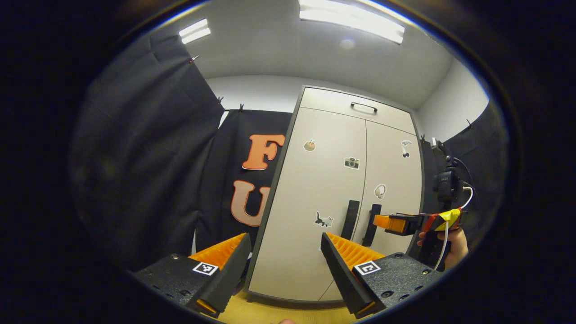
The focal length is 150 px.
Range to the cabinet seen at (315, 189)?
Roughly 38.8cm.
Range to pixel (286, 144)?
Roughly 44.2cm.
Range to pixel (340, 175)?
Roughly 39.5cm.
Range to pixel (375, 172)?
Roughly 38.7cm.
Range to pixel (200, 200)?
Roughly 80.7cm.
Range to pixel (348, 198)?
Roughly 37.1cm.
